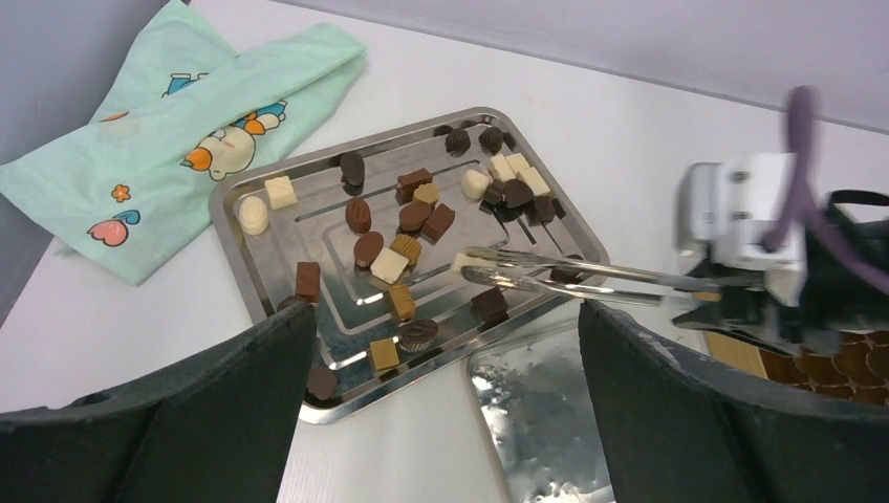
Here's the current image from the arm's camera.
In a selfie-style mirrored version of this photo, is the mint-green cartoon-print cloth @ 208,110 on the left side? Answer: no
Would you agree or disagree that, from the camera's view, the chocolate @ 356,209 is not on the gripper's right? Answer: agree
